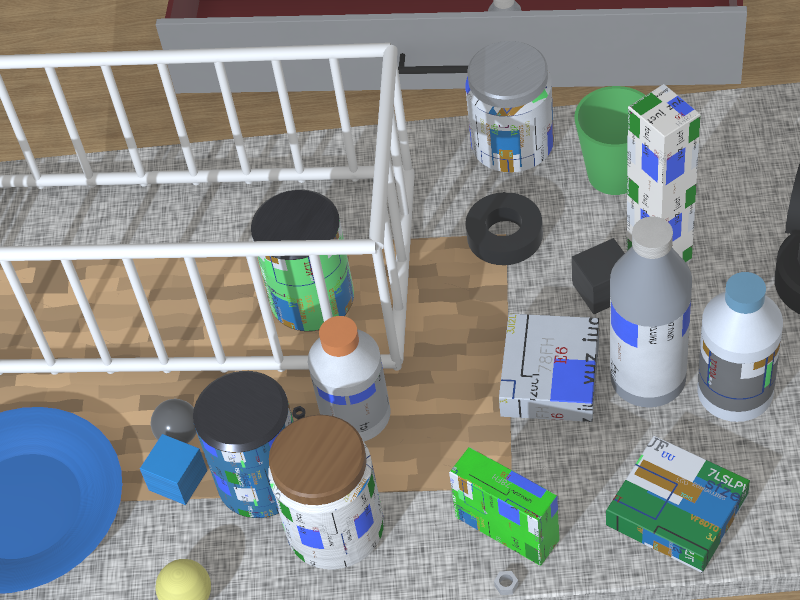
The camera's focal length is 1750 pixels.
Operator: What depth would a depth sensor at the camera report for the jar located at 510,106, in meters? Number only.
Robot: 1.53
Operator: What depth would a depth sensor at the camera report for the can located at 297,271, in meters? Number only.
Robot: 1.44
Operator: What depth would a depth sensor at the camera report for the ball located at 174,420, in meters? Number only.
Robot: 1.43
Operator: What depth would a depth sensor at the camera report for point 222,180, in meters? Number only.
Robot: 1.62
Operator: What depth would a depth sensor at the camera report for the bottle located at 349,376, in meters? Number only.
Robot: 1.38
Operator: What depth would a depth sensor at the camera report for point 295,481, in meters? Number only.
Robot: 1.29
